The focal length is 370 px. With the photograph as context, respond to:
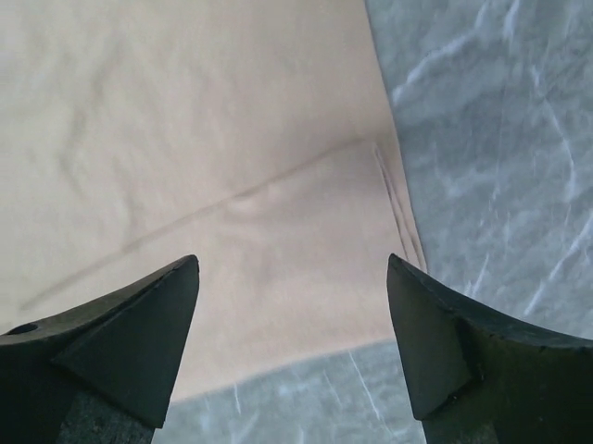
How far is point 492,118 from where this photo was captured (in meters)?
0.200

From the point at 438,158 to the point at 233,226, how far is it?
0.413 ft

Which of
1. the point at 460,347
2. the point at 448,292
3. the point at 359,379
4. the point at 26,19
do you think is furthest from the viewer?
the point at 359,379

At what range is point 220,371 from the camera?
25.7cm

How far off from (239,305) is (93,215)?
10.4 centimetres

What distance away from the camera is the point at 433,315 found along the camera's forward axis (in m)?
0.094

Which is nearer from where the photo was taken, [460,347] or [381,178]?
[460,347]

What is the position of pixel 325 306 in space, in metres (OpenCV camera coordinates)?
(0.014, 0.057, 0.240)

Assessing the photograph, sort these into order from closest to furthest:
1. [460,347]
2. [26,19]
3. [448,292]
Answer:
[460,347] → [448,292] → [26,19]

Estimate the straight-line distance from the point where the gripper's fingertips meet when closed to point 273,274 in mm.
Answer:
84

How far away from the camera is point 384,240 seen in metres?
0.225

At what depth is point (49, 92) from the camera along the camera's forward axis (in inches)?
7.44

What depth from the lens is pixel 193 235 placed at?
0.721ft

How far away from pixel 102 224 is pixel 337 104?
0.154 meters

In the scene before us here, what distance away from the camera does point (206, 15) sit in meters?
0.179

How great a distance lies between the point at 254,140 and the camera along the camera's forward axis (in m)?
0.201

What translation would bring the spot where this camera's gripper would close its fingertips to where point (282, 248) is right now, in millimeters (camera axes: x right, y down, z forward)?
(-8, -1, 75)

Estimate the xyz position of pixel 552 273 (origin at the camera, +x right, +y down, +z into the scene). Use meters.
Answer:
(0.164, 0.035, 0.237)

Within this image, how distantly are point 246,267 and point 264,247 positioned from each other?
0.059 ft

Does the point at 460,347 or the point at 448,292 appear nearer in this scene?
the point at 460,347

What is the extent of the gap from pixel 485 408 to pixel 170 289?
9.3 cm

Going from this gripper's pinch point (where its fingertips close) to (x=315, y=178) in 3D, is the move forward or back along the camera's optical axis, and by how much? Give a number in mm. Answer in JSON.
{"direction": "forward", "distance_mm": 60}

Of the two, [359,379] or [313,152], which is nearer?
[313,152]

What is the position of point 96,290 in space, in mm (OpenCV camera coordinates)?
(-132, 45, 231)

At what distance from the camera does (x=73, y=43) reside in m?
0.181

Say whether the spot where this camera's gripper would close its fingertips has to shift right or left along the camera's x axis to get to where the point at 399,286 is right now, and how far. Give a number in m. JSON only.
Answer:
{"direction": "right", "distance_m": 0.039}

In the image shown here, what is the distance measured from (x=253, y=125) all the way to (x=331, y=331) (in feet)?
0.474
